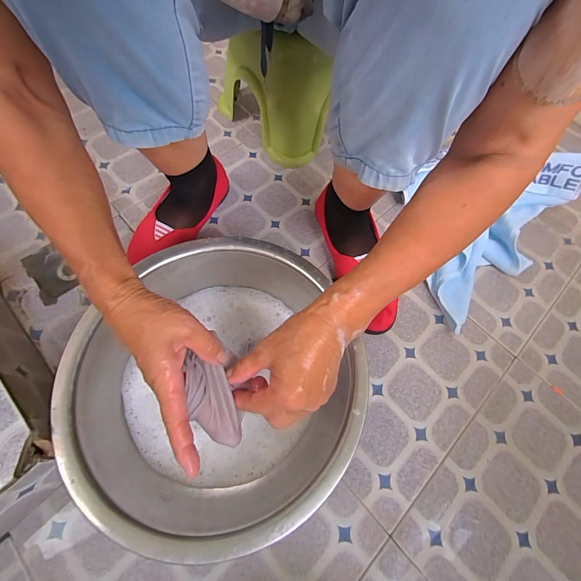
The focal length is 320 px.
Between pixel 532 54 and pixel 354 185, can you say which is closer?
pixel 532 54

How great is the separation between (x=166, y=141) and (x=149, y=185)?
0.990ft

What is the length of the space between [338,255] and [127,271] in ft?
0.955

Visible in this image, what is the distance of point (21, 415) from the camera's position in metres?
0.321

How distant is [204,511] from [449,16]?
0.464 metres

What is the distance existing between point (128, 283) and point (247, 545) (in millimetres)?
257

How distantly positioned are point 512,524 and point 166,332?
451 mm

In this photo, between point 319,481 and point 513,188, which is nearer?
point 513,188

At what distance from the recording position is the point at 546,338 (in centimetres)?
49.1

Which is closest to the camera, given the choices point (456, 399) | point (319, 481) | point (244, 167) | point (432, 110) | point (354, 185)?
point (432, 110)

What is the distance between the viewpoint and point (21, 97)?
0.261 metres

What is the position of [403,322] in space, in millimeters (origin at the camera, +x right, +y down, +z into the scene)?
(174, 46, 497)

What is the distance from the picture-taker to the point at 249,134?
63.3 cm

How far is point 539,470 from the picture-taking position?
16.52 inches

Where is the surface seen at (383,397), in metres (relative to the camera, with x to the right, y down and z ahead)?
(0.128, 0.144, 0.452)

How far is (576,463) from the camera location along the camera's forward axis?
0.424m

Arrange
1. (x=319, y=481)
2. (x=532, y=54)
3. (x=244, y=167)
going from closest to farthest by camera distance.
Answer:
(x=532, y=54), (x=319, y=481), (x=244, y=167)

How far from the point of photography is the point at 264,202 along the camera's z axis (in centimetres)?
57.4

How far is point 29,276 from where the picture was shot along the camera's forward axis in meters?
0.493

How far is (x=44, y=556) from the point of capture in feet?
1.211

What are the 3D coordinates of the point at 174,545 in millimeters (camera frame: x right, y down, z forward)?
(-102, 221, 304)

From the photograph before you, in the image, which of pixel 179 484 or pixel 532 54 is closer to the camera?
pixel 532 54

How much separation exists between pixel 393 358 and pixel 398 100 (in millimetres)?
357
